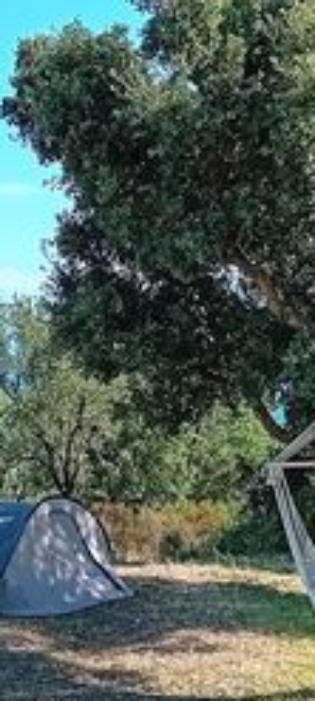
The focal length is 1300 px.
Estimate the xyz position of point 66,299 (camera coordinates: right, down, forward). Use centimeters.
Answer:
(-73, -40, 1052)

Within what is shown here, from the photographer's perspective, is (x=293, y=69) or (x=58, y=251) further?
(x=58, y=251)

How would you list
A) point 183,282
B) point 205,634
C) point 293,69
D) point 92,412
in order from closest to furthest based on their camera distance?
1. point 293,69
2. point 183,282
3. point 205,634
4. point 92,412

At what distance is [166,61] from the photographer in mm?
8302

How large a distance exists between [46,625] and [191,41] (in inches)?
228

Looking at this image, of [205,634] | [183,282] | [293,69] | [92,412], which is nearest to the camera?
[293,69]

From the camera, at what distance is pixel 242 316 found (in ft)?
30.0

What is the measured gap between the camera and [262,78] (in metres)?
8.05

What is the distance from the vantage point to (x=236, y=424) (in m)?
24.7

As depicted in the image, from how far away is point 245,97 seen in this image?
7988mm

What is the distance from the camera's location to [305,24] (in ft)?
25.6

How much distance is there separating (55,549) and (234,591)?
2.06 metres

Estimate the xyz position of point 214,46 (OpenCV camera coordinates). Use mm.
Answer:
(335, -1805, 8081)

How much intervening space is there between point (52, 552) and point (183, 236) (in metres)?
5.33

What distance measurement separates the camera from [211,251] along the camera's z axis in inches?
327

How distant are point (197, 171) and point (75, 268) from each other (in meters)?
2.62

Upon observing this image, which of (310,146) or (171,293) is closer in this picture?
(310,146)

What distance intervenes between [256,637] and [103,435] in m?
11.4

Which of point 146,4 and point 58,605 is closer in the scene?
point 146,4

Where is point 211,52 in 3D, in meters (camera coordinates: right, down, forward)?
(0.32, -1.77, 8.05)

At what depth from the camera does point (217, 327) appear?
9.42 metres

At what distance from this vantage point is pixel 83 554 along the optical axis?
12854mm

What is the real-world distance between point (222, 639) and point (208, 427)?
11.3m
